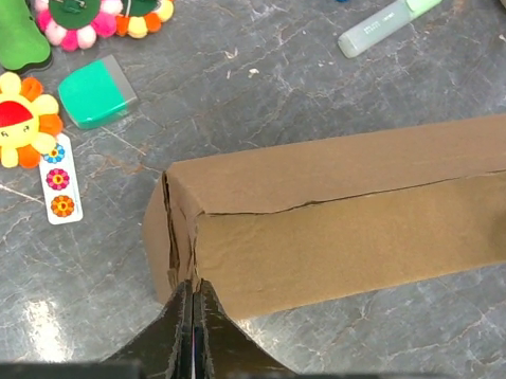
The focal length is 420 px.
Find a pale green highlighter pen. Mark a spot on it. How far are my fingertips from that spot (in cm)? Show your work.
Where the fingertips would meet: at (194, 291), depth ≈ 14.9 cm
Pale green highlighter pen: at (419, 0), depth ≈ 37.8 cm
Ahead = object depth − fingertip depth = 37.8 − 14.9 = 22.9 cm
Right of the fingertips ≈ 20.5 cm
Down from the fingertips ≈ -23.9 cm
Distance = √(ahead² + right² + down²) = √(22.9² + 20.5² + (-23.9)²) = 38.9 cm
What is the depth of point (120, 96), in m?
0.32
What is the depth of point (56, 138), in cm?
32.6
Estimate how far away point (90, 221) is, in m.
0.33
